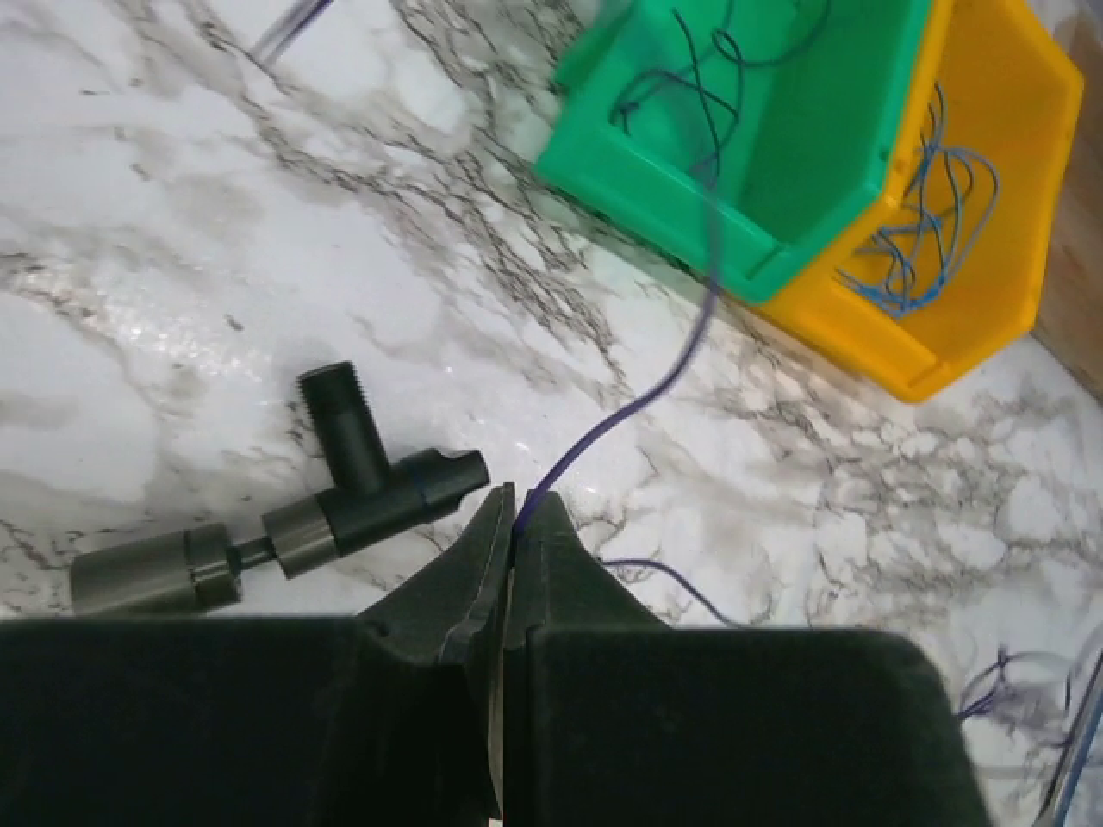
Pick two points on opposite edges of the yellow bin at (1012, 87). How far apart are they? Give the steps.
Physical span ~ 18.3 cm
Edges: (860, 371), (1054, 44)
Span in the image = sqrt((1054 - 860)**2 + (371 - 44)**2) = 380 px
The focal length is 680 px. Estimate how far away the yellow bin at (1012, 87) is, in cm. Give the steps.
Depth = focal length * physical span / span in the image = 680 * 18.3 / 380 = 32.7 cm
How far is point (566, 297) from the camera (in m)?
0.286
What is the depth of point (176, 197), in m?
0.217
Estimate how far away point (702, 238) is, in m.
0.274
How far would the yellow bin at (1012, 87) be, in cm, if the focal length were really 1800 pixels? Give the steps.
Depth = focal length * physical span / span in the image = 1800 * 18.3 / 380 = 86.7 cm
